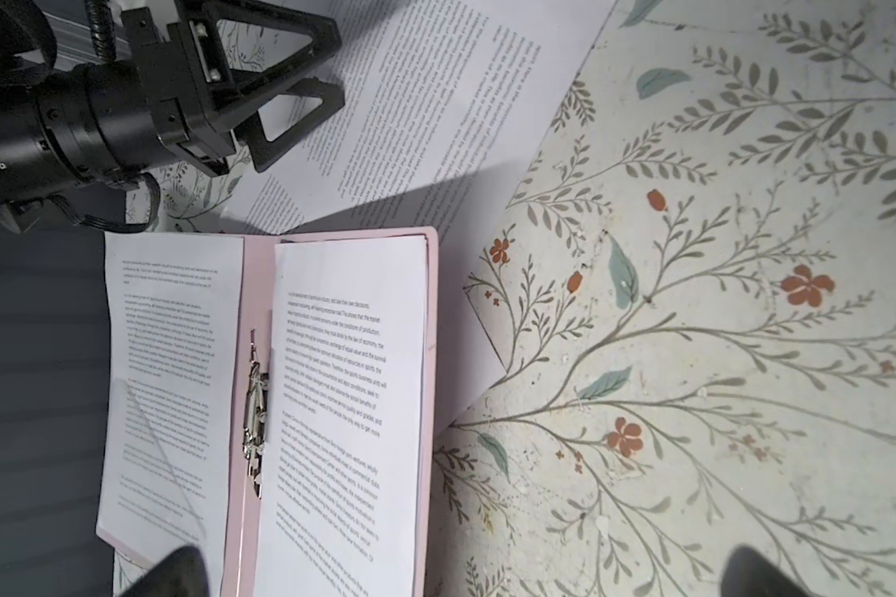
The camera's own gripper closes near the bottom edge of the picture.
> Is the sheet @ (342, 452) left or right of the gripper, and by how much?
left 6.9 cm
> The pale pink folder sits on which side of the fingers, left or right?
left
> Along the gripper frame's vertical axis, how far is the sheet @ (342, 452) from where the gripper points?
down 12.6 cm
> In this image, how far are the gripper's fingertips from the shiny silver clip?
about 32.2 cm
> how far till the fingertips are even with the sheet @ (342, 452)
about 16.1 cm
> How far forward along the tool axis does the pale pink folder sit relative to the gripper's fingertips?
about 27.9 cm
